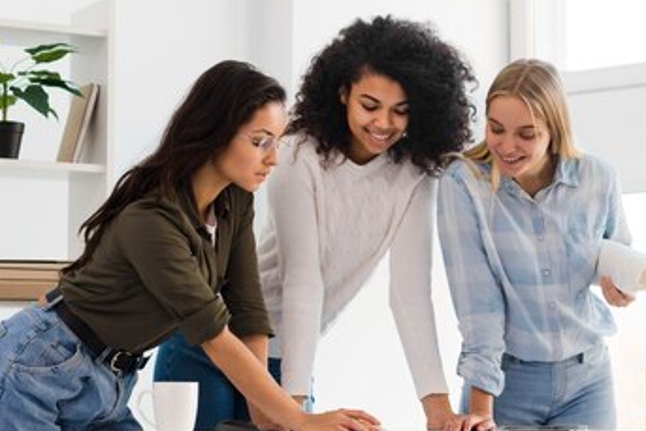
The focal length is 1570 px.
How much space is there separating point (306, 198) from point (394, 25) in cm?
34

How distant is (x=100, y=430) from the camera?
2547 millimetres

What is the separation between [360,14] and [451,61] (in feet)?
5.64

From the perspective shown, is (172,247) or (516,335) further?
(516,335)

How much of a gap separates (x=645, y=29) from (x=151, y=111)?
1441mm

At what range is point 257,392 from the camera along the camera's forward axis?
2.41 meters

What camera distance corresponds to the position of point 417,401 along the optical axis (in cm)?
451

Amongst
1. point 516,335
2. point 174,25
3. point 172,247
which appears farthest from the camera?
point 174,25

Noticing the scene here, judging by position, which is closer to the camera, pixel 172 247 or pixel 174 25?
pixel 172 247

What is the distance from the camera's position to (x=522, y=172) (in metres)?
2.76

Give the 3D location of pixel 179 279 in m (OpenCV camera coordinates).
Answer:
(-0.21, 0.09, 2.34)

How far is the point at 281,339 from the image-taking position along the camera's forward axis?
9.07 feet

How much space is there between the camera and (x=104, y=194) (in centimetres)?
371

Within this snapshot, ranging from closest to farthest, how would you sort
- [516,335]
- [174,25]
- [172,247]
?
1. [172,247]
2. [516,335]
3. [174,25]

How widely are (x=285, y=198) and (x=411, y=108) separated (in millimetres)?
274

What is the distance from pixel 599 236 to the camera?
2832 millimetres

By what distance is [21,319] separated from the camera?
2.47m

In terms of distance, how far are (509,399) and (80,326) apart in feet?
2.65

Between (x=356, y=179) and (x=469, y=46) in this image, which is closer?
(x=356, y=179)

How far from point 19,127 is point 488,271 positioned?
132cm

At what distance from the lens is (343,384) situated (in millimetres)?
4325

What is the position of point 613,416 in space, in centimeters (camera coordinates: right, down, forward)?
(52, 36, 283)

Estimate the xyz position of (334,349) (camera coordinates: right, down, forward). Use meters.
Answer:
(0.03, 0.37, 4.31)
